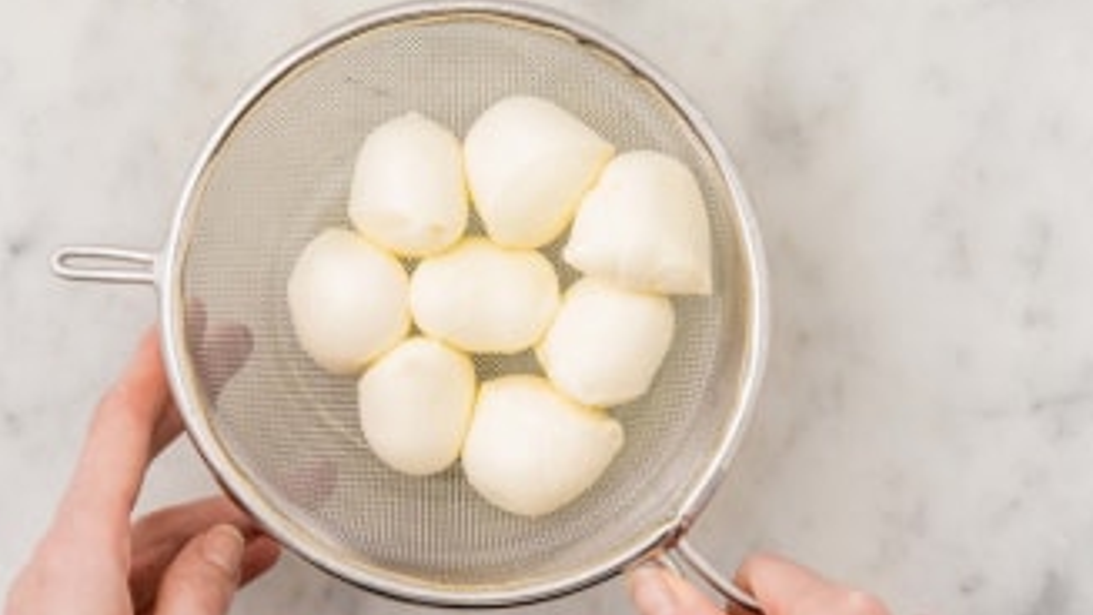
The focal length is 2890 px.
Q1. Does the mozzarella ball @ <536, 446> lie beyond 200 centimeters of the camera?
A1. No

Q2. please estimate depth for the surface at <1011, 78>
[centimetres]
A2. 96.8

Q3. please estimate depth for the stainless steel strainer frame @ <198, 402>
[centimetres]
A3. 88.4

Q4. What is the distance between the camera and the metal sieve @ <315, 409> (centimetres)?
A4. 92.2

Q5. From the metal sieve @ <315, 409>, how far is the mozzarella ball @ <536, 446> (centimetres)?
A5. 8.2

Q6. what is distance of the surface at <342, 98> to the camera
[centimetres]
A6. 92.0

